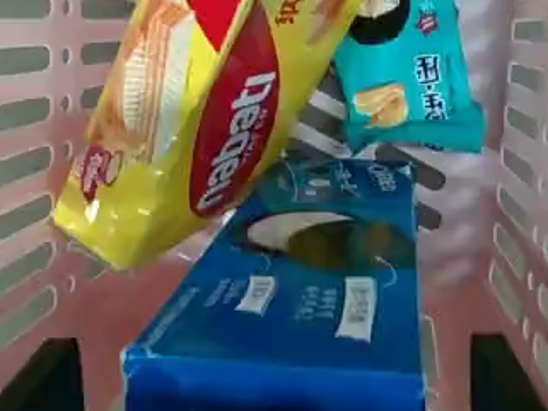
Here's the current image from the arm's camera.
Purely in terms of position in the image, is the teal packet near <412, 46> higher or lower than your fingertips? Higher.
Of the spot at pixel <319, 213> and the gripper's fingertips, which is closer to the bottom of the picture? The gripper's fingertips.
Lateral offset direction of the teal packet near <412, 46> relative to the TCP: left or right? Right.
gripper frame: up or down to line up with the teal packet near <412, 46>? Up.
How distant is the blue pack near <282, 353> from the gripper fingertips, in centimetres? Around 2.8 centimetres.
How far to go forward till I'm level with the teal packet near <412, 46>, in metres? Around 0.103 metres.
